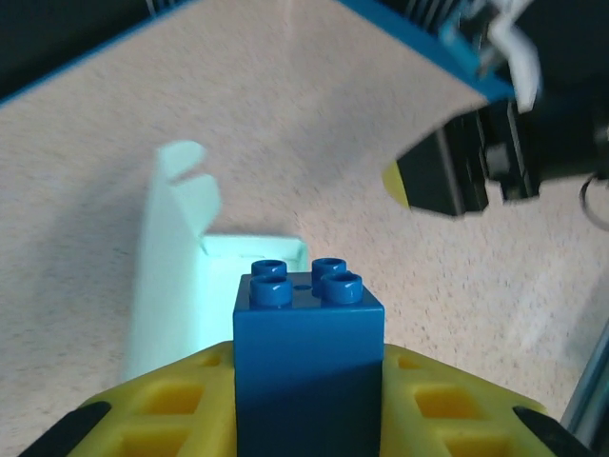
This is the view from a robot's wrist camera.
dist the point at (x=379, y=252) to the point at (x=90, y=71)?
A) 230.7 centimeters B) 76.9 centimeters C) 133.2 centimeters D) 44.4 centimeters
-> D
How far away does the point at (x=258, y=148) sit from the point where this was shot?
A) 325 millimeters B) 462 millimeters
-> B
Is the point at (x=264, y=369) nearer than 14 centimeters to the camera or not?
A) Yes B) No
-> A
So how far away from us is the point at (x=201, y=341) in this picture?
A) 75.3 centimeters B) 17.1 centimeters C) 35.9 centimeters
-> C
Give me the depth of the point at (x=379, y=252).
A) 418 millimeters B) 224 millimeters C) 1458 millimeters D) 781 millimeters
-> A
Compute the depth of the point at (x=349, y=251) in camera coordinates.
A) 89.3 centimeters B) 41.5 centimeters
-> B
